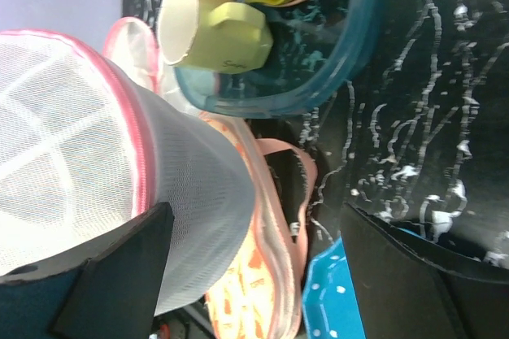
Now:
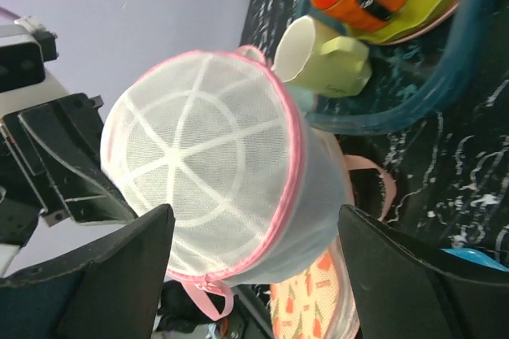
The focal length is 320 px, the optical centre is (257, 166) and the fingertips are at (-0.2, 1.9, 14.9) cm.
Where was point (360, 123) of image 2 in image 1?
[267, 107]
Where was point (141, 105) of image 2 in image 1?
out of view
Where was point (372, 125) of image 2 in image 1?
[280, 108]
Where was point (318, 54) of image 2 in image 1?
[206, 26]
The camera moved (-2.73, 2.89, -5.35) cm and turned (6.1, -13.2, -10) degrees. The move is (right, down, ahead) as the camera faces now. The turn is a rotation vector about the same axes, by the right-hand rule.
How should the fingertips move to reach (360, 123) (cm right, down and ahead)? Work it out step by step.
Same point in image 1: (267, 107)
Lens distortion: small
With the camera's turn undone = (267, 107) rotated by (-6.1, 13.2, 10) degrees = (349, 149)
Shift in y = 149 - 123 = 26 px
Pixels from centre = 149 - 166 = -17 px
Depth = (focal length * move down - pixels from centre * move ahead) / shift = (320 * 2.89 - (-17) * (-5.35)) / 26 = (924.8 - 90.95) / 26 = 833.85 / 26 = 32.1 cm
Right of the camera = (x - centre x) * depth / focal length = (360 - 257) * 32.1 / 320 = 10.3 cm
Down from the camera = (y - centre y) * depth / focal length = (123 - 166) * 32.1 / 320 = -4.3 cm
From the fingertips = (right, down, depth) - fingertips = (10.3, -4.3, 32.1) - (-0.2, 1.9, 14.9) = (10.5, -6.2, 17.2) cm
Between the fingers? no
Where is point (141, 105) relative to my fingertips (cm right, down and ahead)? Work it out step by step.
Same point in image 1: out of view, so can't triangulate
Estimated depth: about 21.8 cm
Right of the camera = (x - centre x) * depth / focal length = (141 - 257) * 21.8 / 320 = -7.9 cm
Down from the camera = (y - centre y) * depth / focal length = (105 - 166) * 21.8 / 320 = -4.2 cm
From the fingertips = (right, down, depth) - fingertips = (-7.9, -4.2, 21.8) - (-0.2, 1.9, 14.9) = (-7.7, -6.1, 6.9) cm
Between the fingers? no
